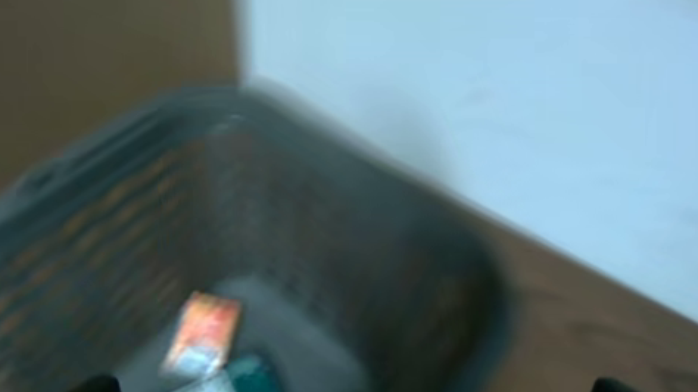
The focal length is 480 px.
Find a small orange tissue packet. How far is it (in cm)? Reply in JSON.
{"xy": [196, 357], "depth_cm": 47.3}
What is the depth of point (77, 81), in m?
0.526
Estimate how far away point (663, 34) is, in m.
0.422
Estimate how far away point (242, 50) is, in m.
0.722
